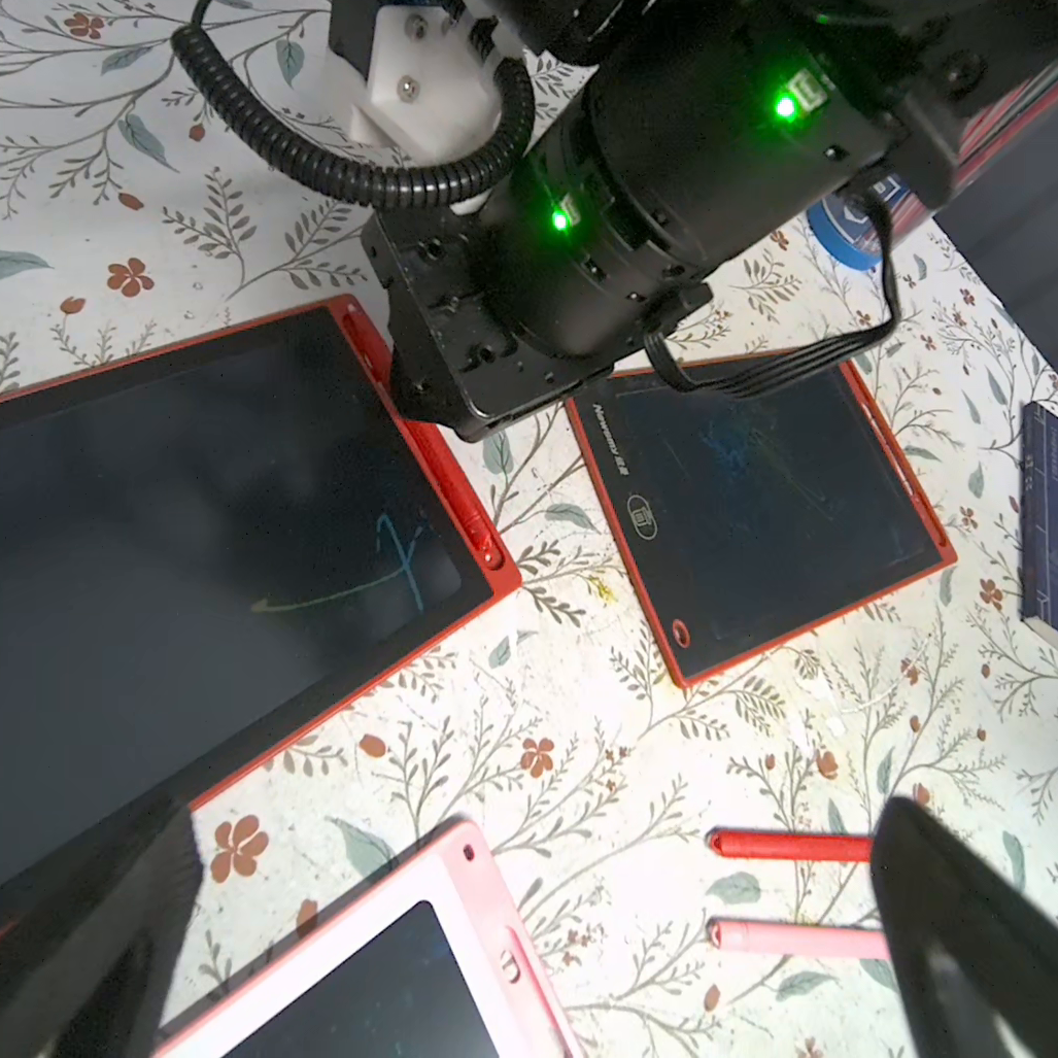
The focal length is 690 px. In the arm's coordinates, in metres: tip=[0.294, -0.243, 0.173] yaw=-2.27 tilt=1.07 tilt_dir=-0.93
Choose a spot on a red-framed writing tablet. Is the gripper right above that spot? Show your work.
Red-framed writing tablet: at (55, 592)
Going straight down, the gripper lands at: (336, 866)
Gap right in the image ≈ -0.097 m
Gap up in the image ≈ 0.067 m
Image right, in the arm's axes = (cos(yaw), sin(yaw)) = (cos(-2.27), sin(-2.27)) = (-0.644, -0.765)
Image up, in the arm's axes = (-sin(yaw), cos(yaw)) = (0.765, -0.644)
Move = gap right · image right + gap up · image up = -0.097 · (-0.644, -0.765) + 0.067 · (0.765, -0.644) = (0.114, 0.031) m
Goal = tip + move = (0.294, -0.243) + (0.114, 0.031) = (0.408, -0.212) m
Distance to move = √(0.114² + 0.031²) = 0.118 m
Lined up (within 0.02 m)? 0.118 ≥ 0.02, so no
